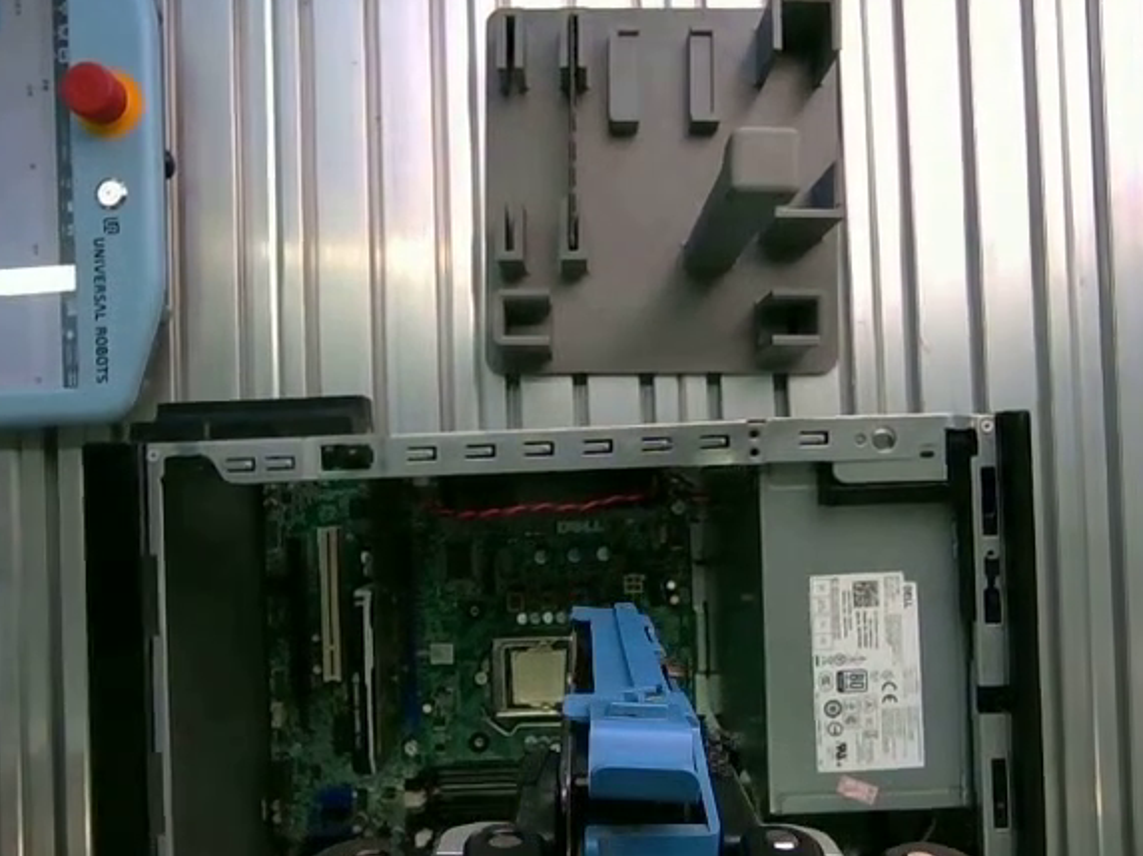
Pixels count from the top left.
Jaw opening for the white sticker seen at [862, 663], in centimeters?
4.2 centimeters
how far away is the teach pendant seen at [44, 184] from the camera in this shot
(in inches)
17.0 inches
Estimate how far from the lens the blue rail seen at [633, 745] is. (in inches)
5.3 inches
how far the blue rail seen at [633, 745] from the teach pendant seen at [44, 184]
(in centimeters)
47.3 centimeters
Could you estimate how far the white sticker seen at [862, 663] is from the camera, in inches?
12.2 inches
